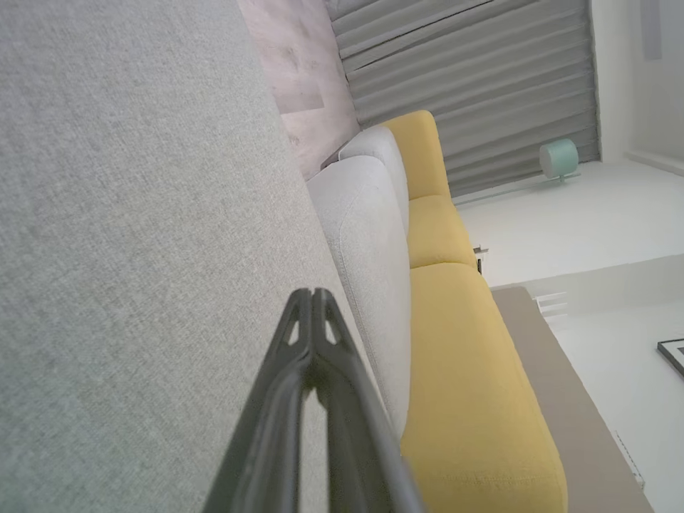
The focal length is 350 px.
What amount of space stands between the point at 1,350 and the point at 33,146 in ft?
0.246

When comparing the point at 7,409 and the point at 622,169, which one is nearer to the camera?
the point at 7,409

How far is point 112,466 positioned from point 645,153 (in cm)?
337.4

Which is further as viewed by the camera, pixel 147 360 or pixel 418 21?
pixel 418 21

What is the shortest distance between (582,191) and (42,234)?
9.897 ft

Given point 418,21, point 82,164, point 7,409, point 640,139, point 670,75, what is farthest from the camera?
point 418,21

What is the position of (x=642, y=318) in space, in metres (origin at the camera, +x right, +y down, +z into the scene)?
(1.382, 0.285, 1.669)

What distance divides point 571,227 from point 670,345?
0.848 meters

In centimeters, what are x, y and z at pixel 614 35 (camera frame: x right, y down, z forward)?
(189.0, -153.8, 253.7)

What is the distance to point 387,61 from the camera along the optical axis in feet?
10.138

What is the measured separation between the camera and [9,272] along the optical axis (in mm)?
110

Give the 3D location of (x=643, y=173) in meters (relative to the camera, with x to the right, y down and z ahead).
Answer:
(2.028, -0.558, 2.473)

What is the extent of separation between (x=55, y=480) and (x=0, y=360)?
0.049m

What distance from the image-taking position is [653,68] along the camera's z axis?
2.318 metres

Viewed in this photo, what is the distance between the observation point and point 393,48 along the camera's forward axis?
10.148ft

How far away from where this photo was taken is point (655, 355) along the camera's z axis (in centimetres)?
146.7

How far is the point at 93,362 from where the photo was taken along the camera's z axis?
0.127 metres

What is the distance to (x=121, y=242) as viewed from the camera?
0.142 m

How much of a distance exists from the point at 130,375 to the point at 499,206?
287.3 centimetres

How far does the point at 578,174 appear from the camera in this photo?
280.5cm

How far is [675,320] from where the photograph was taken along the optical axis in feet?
5.228

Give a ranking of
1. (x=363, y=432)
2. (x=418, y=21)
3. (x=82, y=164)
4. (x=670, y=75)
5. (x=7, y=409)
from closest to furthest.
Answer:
(x=363, y=432) → (x=7, y=409) → (x=82, y=164) → (x=670, y=75) → (x=418, y=21)

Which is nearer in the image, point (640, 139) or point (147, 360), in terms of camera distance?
point (147, 360)
